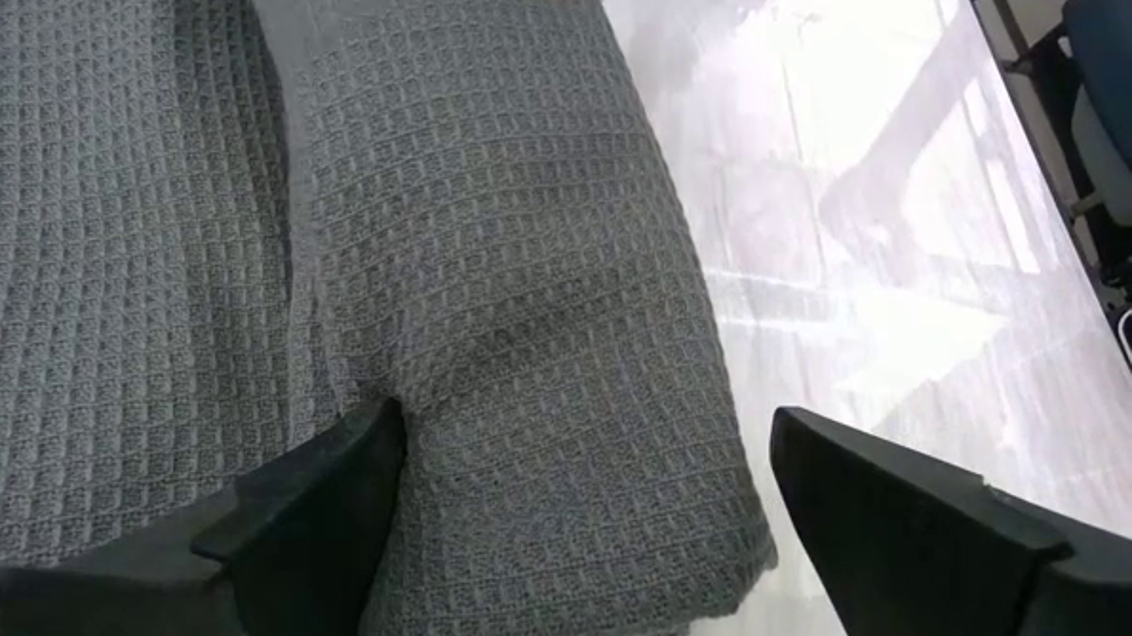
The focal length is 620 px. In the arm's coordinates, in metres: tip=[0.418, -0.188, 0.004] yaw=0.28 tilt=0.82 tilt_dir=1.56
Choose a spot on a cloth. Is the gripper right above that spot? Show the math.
Cloth: at (449, 174)
Spot straight below the gripper: (585, 447)
Gap right in the image ≈ -0.029 m
Gap up in the image ≈ 0.045 m
Image right, in the arm's axes = (cos(yaw), sin(yaw)) = (cos(0.28), sin(0.28)) = (0.961, 0.276)
Image up, in the arm's axes = (-sin(yaw), cos(yaw)) = (-0.276, 0.961)
Move = gap right × image right + gap up × image up = -0.029 × (0.961, 0.276) + 0.045 × (-0.276, 0.961) = (-0.040, 0.035) m
Target = tip + move = (0.418, -0.188) + (-0.040, 0.035) = (0.378, -0.153) m
Length of the move = √((-0.040)² + 0.035²) = 0.053 m
Lined up (within 0.02 m)? 0.053 ≥ 0.02, so no
